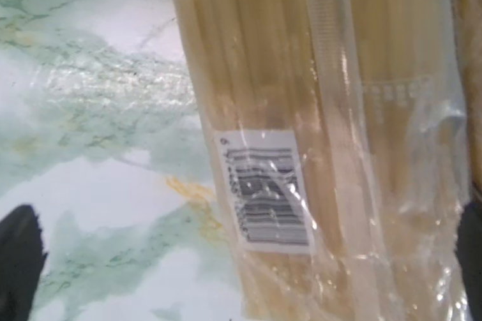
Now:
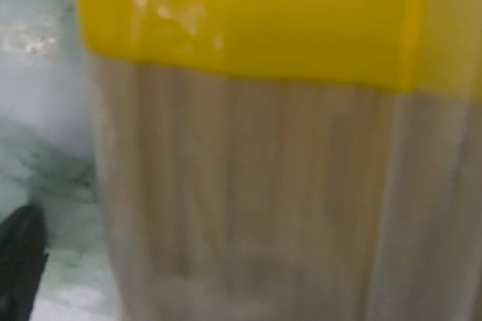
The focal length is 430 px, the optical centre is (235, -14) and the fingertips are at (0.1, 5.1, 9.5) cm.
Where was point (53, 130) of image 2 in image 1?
[112, 37]
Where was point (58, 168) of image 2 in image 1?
[117, 63]
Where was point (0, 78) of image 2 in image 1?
[83, 8]
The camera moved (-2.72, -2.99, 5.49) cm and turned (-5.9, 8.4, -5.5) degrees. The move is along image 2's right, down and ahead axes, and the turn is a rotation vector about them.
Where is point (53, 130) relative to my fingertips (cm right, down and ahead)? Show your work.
Match in image 1: (112, 37)
Lens distortion: small
Corrected for the turn = (112, 37) rotated by (5.9, -8.4, 5.5) degrees = (39, -22)
Disparity in y = -22 - 130 = -152 px
Pixels from centre = -22 - (-14) = -8 px
Depth = (focal length * move down - pixels from centre * move ahead) / disparity = (430 * (-2.99) - (-8) * 5.49) / (-152) = (-1285.7 - (-43.92)) / (-152) = -1241.78 / (-152) = 8.2 cm
Right of the camera ≈ -3.5 cm
Down from the camera ≈ 2.6 cm
Offset = (right, down, depth) - fingertips = (-3.5, 2.6, 8.2) - (0.1, 5.1, 9.5) = (-3.6, -2.5, -1.3) cm
Between the fingers? no
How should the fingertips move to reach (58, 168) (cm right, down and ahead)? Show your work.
Match in image 1: (117, 63)
Lens distortion: small
Corrected for the turn = (117, 63) rotated by (5.9, -8.4, 5.5) degrees = (43, 6)
Disparity in y = 6 - 168 = -162 px
Pixels from centre = 6 - (-14) = 20 px
Depth = (focal length * move down - pixels from centre * move ahead) / disparity = (430 * (-2.99) - 20 * 5.49) / (-162) = (-1285.7 - 109.8) / (-162) = -1395.5 / (-162) = 8.6 cm
Right of the camera ≈ -3.6 cm
Down from the camera ≈ 3.5 cm
Offset = (right, down, depth) - fingertips = (-3.6, 3.5, 8.6) - (0.1, 5.1, 9.5) = (-3.7, -1.6, -0.9) cm
Between the fingers? no
